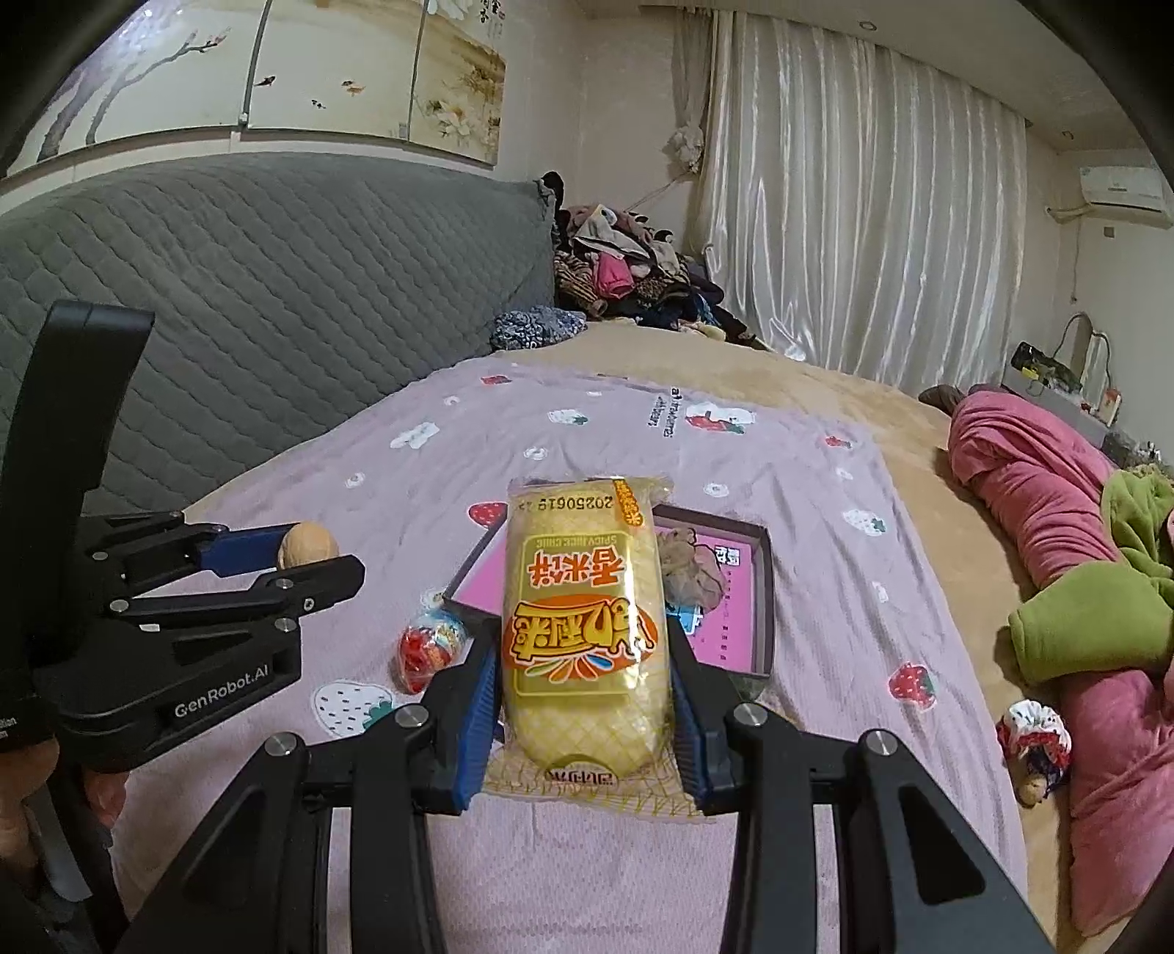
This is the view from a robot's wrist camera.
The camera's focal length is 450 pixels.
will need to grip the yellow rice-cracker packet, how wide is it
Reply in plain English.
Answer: 0.037 metres or so.
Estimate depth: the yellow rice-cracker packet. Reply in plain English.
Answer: That's 0.096 metres.
